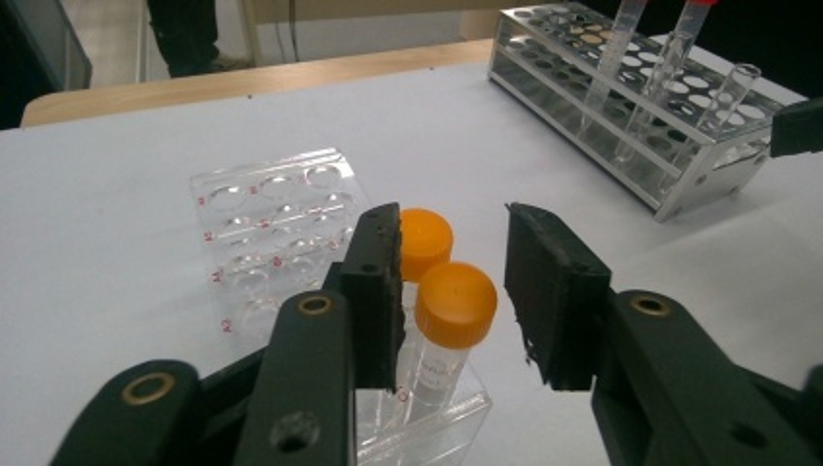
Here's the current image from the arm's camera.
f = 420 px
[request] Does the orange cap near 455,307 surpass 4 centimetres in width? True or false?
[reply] False.
